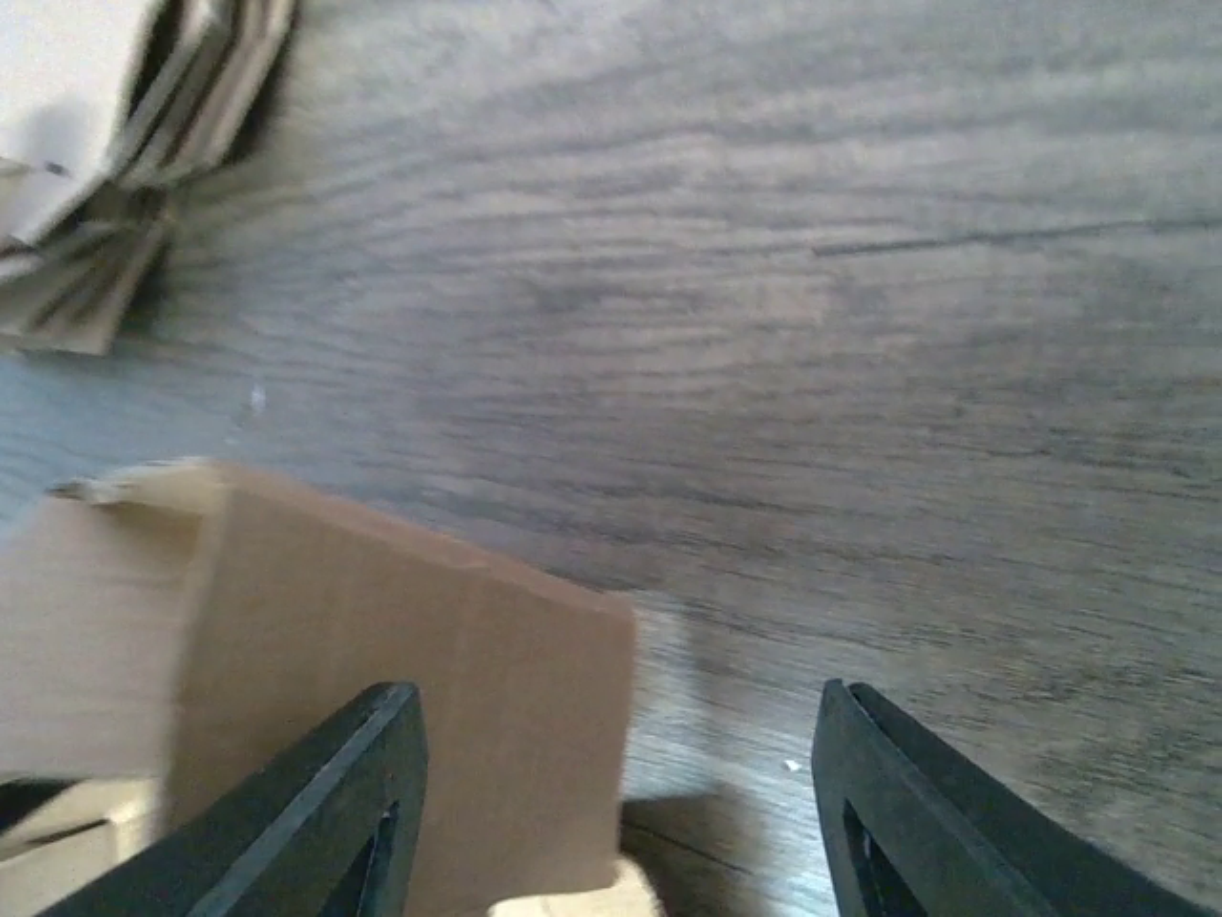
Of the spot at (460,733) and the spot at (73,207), the spot at (460,733) is higher.
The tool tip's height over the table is six centimetres.
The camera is fourteen centimetres above the table.
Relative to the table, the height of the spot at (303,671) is eight centimetres.
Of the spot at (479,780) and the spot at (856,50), the spot at (856,50) is lower.
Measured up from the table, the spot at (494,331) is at zero centimetres.
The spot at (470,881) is five centimetres above the table.
